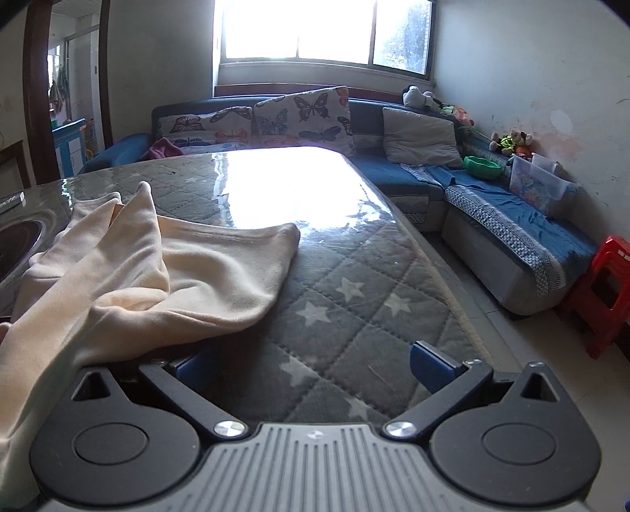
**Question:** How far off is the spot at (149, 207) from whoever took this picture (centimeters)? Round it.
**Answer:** About 21 cm

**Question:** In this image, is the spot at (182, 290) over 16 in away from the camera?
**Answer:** No

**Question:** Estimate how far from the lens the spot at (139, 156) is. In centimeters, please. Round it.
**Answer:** About 135 cm

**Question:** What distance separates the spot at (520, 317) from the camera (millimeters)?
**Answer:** About 1169 mm

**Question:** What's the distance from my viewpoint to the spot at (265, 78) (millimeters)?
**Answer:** About 2157 mm

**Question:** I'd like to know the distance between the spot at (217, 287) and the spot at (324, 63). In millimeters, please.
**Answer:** About 2840 mm

